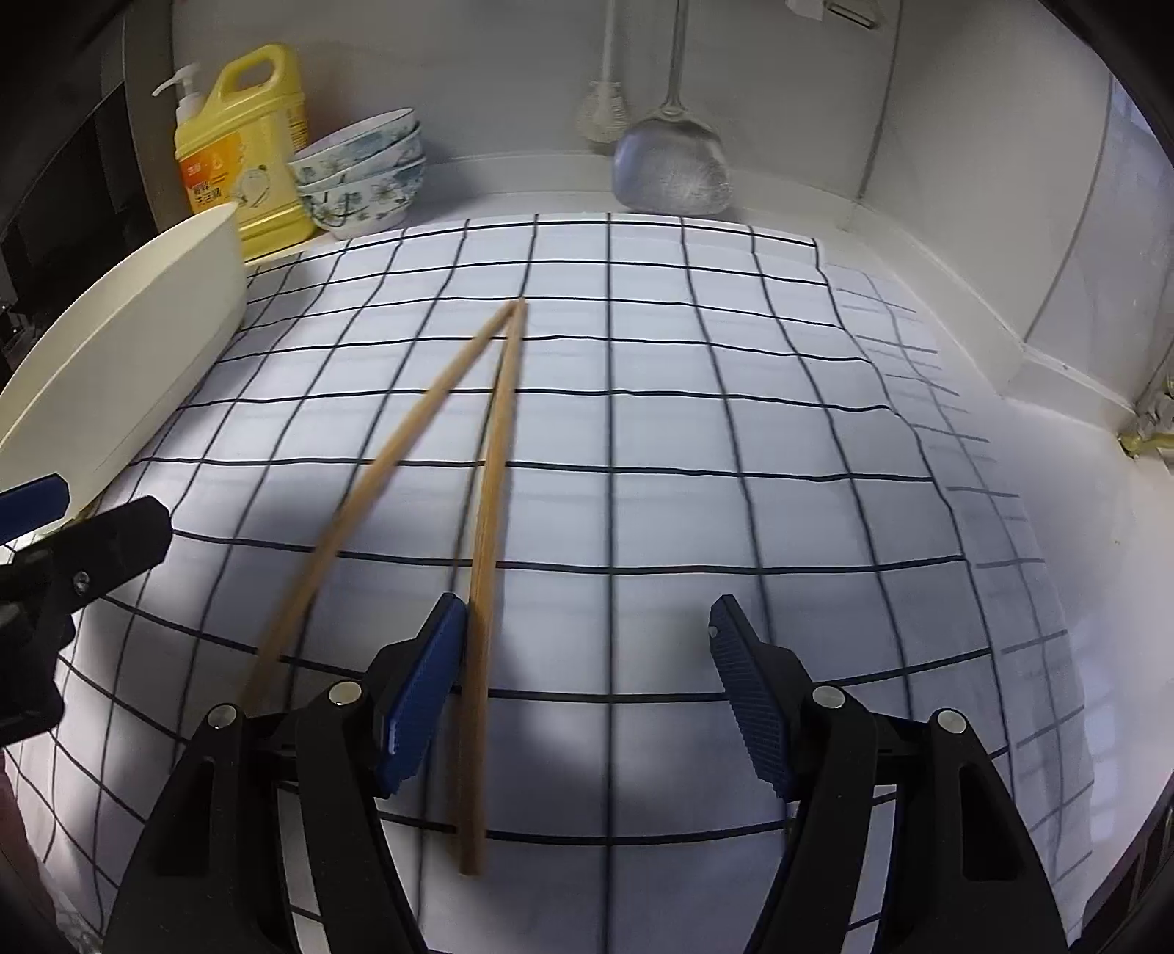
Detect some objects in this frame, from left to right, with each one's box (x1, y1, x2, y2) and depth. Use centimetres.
checkered tablecloth: [10, 214, 1092, 954], 17.4 cm
floral ceramic bowl: [296, 125, 424, 194], 25.5 cm
floral ceramic bowl: [302, 159, 425, 239], 27.0 cm
wooden chopstick: [457, 301, 527, 875], 10.7 cm
metal spatula: [613, 0, 732, 216], 26.4 cm

